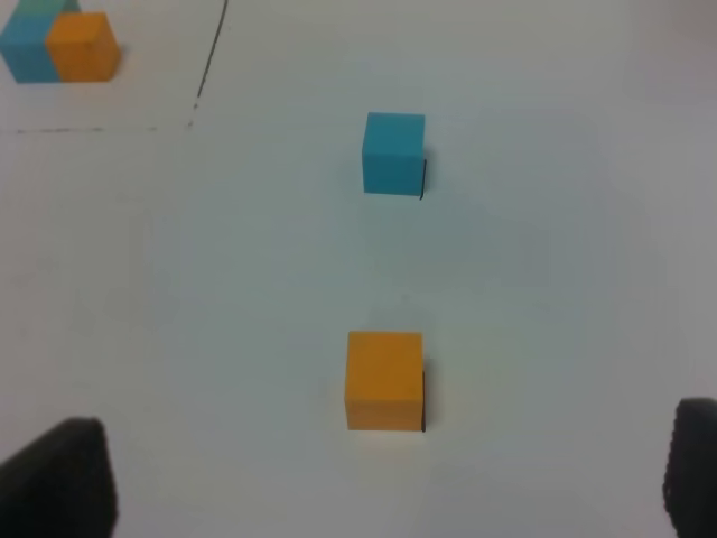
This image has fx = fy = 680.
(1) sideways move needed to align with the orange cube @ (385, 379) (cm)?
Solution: I'd say 1.7 cm right.
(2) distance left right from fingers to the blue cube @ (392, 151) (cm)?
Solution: It comes to 3.0 cm right.
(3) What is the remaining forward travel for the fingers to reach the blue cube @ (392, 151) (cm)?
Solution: 35.9 cm.
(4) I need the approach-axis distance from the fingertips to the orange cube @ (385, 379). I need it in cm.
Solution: 20.9 cm more.
